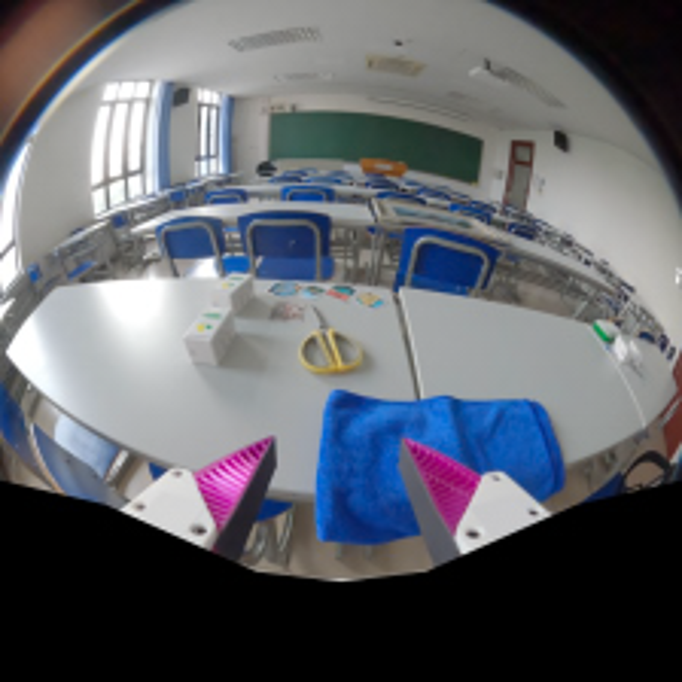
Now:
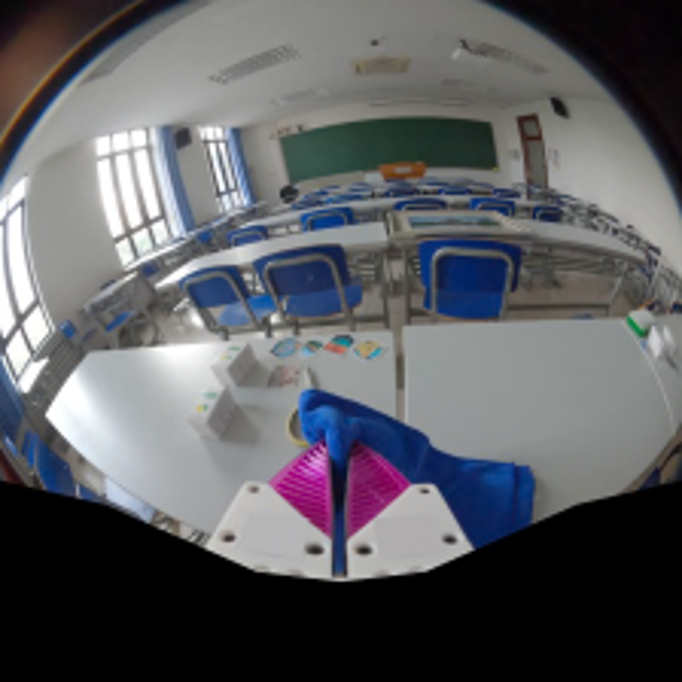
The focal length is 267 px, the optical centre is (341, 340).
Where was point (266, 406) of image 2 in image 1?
[271, 336]
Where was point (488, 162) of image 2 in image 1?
[469, 176]
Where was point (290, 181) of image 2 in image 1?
[270, 157]
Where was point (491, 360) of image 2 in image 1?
[480, 326]
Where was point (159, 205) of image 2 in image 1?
[141, 159]
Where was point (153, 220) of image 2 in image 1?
[132, 173]
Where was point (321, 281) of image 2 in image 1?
[300, 248]
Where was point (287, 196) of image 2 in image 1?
[264, 171]
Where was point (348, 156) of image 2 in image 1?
[332, 144]
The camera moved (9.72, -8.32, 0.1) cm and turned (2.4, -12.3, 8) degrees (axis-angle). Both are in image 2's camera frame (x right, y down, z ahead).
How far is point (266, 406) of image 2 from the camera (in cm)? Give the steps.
In image 1: (271, 336)
Lens distortion: small
With the camera's turn undone = (271, 336) rotated by (-2.4, 12.3, -8) degrees = (331, 353)
Parallax in x = 331 − 266 = 65 px
Pixels from centre = 331 − 341 = -10 px
Depth = (focal length × move right − pixels from centre × move ahead) ÷ parallax = (267 × 9.72 − (-10) × 0.1) ÷ 65 = (2595.24 − (-1)) ÷ 65 = 2596.24 ÷ 65 = 39.9 cm
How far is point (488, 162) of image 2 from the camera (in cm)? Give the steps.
In image 1: (469, 176)
Lens distortion: too large to triangulate
Depth by eye ≈ 485.6 cm
